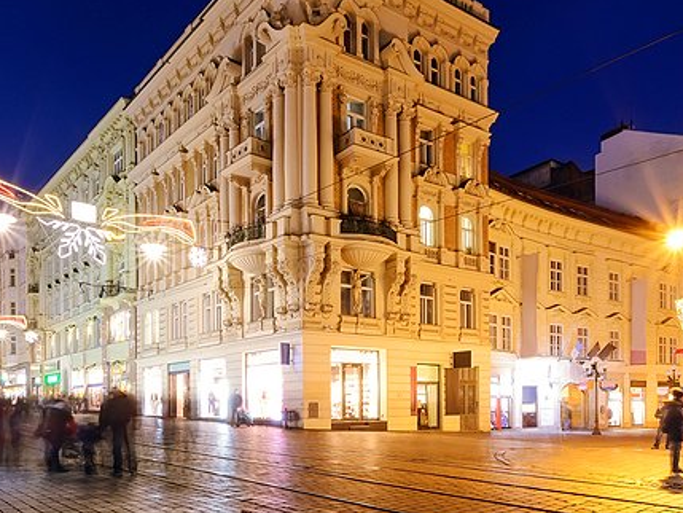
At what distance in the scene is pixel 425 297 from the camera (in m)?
32.7

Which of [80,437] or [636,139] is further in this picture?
[636,139]

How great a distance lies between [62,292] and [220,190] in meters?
30.8

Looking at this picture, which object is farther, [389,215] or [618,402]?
[618,402]

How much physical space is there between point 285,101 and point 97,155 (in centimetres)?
2806

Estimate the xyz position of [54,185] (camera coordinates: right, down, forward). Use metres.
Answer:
(-26.38, -6.54, 62.22)

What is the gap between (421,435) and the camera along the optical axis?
88.8 ft

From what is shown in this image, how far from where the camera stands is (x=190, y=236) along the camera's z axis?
720 inches

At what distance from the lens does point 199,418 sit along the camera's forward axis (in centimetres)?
3536

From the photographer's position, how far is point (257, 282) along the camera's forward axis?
1221 inches

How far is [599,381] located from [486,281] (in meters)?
6.86

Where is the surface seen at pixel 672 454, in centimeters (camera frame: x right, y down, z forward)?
(671, 401, 1477)

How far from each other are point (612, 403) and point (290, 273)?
24.6 meters

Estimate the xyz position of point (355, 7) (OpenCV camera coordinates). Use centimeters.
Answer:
(61, -1091, 2997)

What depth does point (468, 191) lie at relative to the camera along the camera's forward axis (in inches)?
1352

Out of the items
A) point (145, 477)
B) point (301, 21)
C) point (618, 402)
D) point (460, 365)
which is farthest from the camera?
point (618, 402)

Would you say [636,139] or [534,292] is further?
[636,139]

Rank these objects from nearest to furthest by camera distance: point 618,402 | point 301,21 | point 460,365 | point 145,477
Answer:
point 145,477
point 301,21
point 460,365
point 618,402

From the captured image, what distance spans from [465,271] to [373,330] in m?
6.84

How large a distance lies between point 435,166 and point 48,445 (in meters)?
22.8

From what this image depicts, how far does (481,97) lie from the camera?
3656 centimetres

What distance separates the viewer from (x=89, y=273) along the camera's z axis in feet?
165

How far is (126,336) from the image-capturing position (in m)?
44.8
